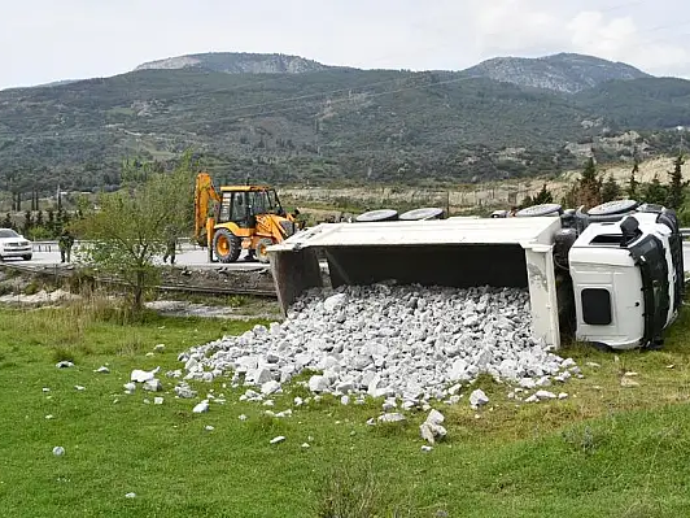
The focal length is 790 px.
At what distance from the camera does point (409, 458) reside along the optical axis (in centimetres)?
741

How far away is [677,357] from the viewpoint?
1141cm

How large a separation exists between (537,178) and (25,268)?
52656mm

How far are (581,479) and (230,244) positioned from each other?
1943 cm

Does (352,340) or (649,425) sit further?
(352,340)

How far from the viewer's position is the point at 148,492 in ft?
21.5

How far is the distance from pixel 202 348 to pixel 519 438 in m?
6.28

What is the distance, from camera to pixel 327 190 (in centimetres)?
6944

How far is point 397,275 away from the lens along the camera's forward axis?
16335 millimetres

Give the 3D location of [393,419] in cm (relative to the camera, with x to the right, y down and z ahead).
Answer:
(52, 172, 843)

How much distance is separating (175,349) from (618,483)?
360 inches

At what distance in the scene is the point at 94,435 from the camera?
26.8ft

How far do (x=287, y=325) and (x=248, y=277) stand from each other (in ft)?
27.0

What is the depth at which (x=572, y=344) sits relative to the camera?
11.9m

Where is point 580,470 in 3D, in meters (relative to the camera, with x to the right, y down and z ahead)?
(1.91, 1.72, 6.38)

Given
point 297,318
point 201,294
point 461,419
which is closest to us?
point 461,419

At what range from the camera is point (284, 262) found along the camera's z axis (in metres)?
15.5

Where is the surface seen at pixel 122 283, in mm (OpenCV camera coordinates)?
(-5506, 611, 19756)

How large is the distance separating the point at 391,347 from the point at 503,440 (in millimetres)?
3947

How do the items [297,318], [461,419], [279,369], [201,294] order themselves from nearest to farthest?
[461,419] → [279,369] → [297,318] → [201,294]

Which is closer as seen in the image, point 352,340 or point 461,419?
point 461,419

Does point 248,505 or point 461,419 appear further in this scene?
point 461,419

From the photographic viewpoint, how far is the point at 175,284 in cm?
2228
